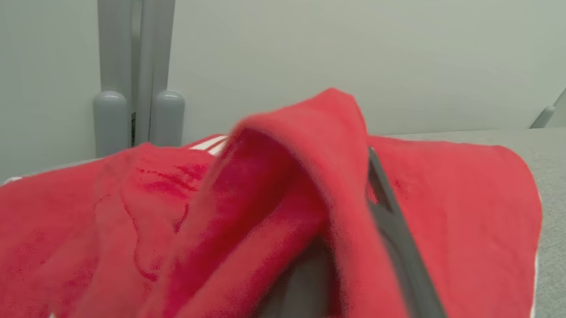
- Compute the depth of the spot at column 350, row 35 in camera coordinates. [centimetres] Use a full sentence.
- Along the camera's viewing axis, the spot at column 350, row 35 is 59.2 centimetres out.
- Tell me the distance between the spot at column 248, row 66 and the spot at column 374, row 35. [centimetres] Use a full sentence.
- The Euclidean distance from the spot at column 248, row 66 to the spot at column 374, row 35 measures 21.2 centimetres.
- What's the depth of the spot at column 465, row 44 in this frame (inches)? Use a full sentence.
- The z-distance from the camera to the spot at column 465, row 44 is 26.6 inches.
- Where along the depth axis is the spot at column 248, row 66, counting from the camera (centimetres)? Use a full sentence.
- From where the picture was taken, the spot at column 248, row 66 is about 57.9 centimetres away.
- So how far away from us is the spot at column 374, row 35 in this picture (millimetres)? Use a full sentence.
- The spot at column 374, row 35 lies at roughly 603 millimetres from the camera.
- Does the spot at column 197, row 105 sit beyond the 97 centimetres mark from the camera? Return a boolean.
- False
